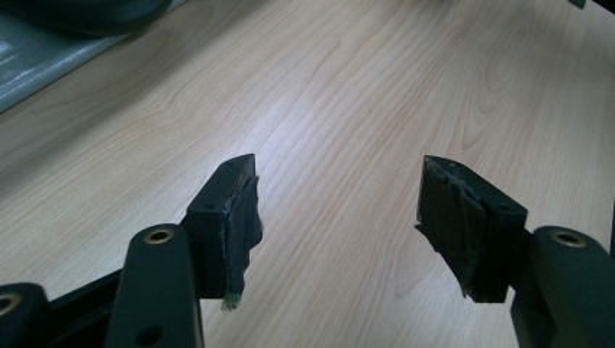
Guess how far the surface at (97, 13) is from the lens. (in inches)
I'd estimate 6.8 inches.
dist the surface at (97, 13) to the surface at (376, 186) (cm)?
19.1 centimeters or so.
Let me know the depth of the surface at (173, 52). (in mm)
It's 213 millimeters away.
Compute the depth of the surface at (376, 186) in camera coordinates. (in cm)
Close to 20.6 centimeters.
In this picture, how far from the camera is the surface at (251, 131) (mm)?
It's roughly 201 millimeters from the lens.
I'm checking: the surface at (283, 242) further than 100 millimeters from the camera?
Yes.
